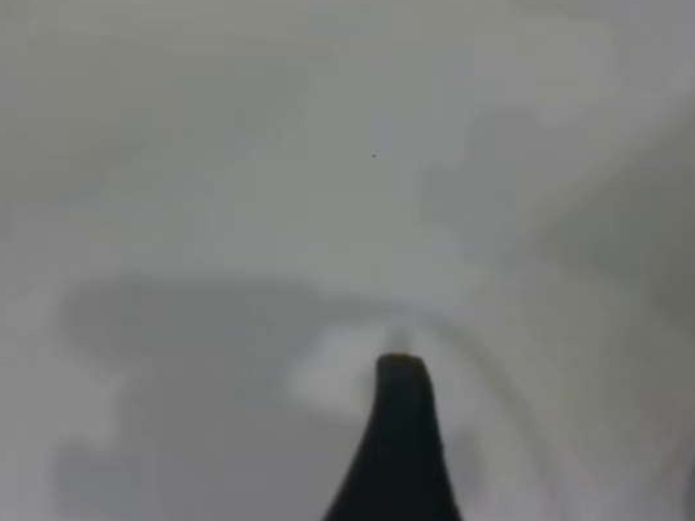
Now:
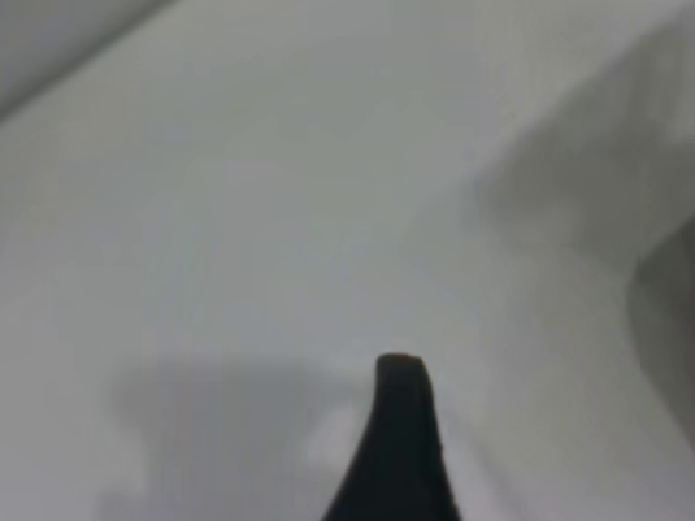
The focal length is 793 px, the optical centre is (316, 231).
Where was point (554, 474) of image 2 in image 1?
[601, 450]
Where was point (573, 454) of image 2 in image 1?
[626, 426]
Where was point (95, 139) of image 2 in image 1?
[48, 11]
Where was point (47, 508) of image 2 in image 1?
out of view
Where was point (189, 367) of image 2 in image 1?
[161, 304]
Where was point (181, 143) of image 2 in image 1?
[158, 22]
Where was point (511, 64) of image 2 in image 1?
out of view
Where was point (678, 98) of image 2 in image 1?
out of view
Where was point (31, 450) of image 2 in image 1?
out of view
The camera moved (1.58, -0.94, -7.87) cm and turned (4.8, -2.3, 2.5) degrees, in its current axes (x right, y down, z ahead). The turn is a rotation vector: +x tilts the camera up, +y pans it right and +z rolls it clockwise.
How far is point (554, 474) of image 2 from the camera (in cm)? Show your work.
Same point in image 1: (601, 450)
Lens distortion: small
Without the rotation = (601, 450) rotated by (-4.8, 2.3, -2.5) degrees = (657, 513)
Disparity in x = 657 - 554 = 103 px
Pixels from centre = 657 - 316 = 341 px
Depth = (focal length * move right - pixels from centre * move ahead) / disparity = (793 * 1.58 - 341 * (-7.87)) / 103 = (1252.94 - (-2683.67)) / 103 = 3936.61 / 103 = 38.2 cm
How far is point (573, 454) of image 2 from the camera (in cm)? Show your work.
Same point in image 1: (626, 426)
Lens distortion: small
Without the rotation = (626, 426) rotated by (-4.8, 2.3, -2.5) degrees = (681, 487)
Disparity in x = 681 - 573 = 108 px
Pixels from centre = 681 - 316 = 365 px
Depth = (focal length * move right - pixels from centre * move ahead) / disparity = (793 * 1.58 - 365 * (-7.87)) / 108 = (1252.94 - (-2872.55)) / 108 = 4125.49 / 108 = 38.2 cm
